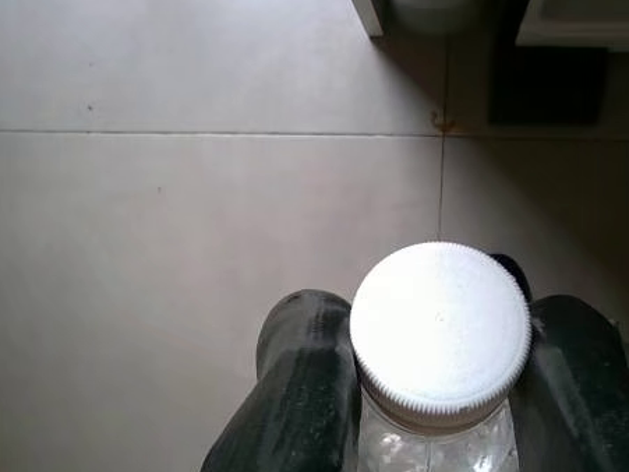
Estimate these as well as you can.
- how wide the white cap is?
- About 2.6 centimeters.
